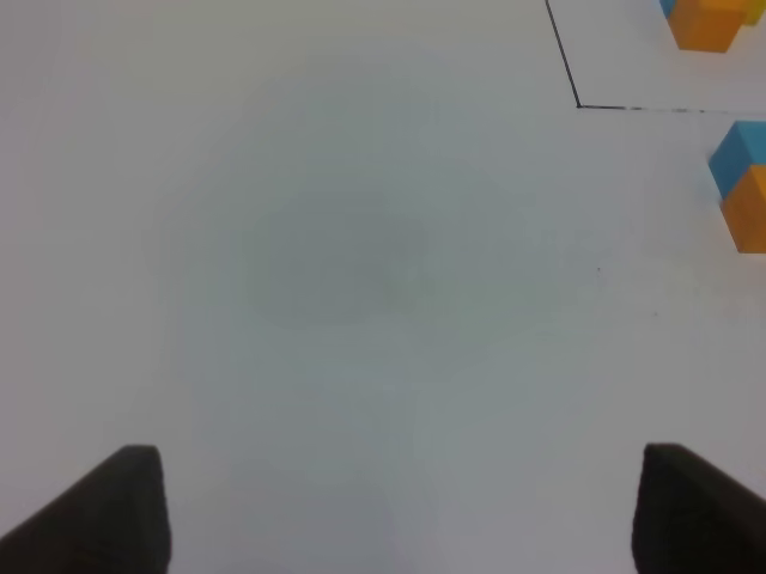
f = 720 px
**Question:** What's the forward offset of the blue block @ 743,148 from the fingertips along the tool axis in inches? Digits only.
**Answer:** 14.5

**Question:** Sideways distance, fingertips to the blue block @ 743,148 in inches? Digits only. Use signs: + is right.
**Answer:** +8.9

